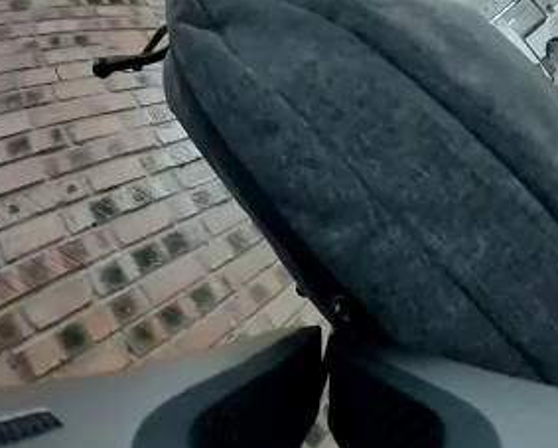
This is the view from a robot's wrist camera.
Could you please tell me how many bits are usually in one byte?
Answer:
Eight bits
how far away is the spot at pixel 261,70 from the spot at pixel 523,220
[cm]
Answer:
Around 11.7 cm.
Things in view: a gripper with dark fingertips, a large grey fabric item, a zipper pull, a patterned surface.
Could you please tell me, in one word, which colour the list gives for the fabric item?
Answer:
Grey
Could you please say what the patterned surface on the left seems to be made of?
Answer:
Bricks or brick-like tiles
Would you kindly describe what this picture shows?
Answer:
A gripper with two dark fingertips is at the bottom of the view, up against a large dark grey fabric bag with a black cord pull, with a brick-patterned surface on the left.
